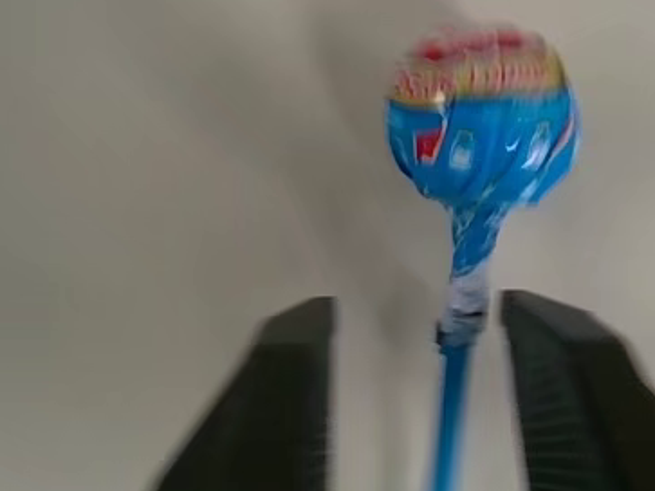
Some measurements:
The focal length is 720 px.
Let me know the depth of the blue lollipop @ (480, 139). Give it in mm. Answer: 91
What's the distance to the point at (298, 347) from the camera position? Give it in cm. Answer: 8.0
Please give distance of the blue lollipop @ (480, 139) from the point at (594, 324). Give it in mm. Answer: 27
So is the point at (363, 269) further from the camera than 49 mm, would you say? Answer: Yes
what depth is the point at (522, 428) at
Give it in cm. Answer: 8.7
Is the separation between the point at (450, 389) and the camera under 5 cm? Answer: No
